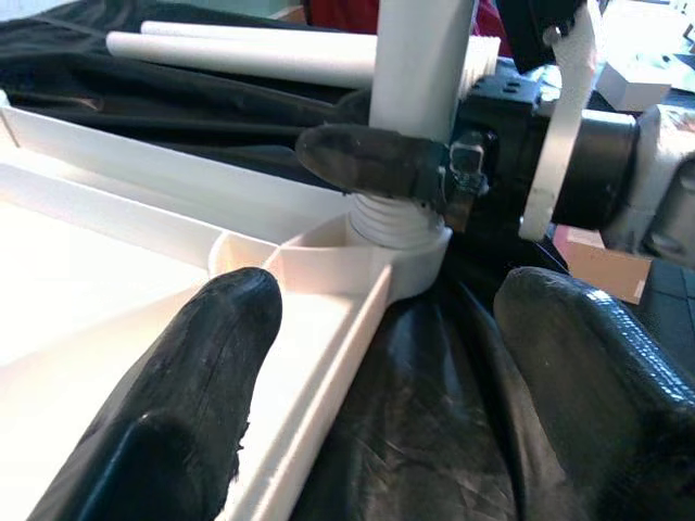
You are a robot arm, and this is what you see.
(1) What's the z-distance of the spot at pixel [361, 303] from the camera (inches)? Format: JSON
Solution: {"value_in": 8.3}
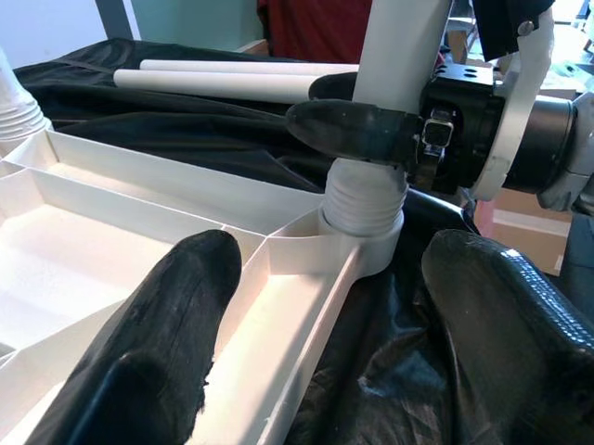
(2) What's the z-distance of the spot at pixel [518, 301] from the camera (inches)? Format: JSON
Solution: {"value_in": 2.6}
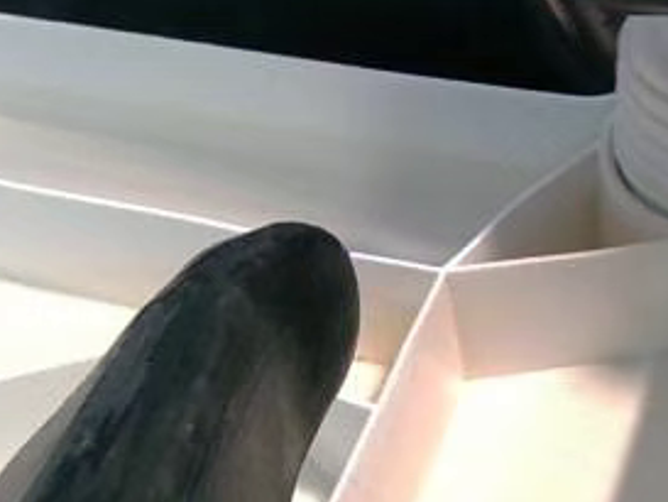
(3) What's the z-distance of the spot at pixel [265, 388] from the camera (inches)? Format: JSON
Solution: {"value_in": 3.2}
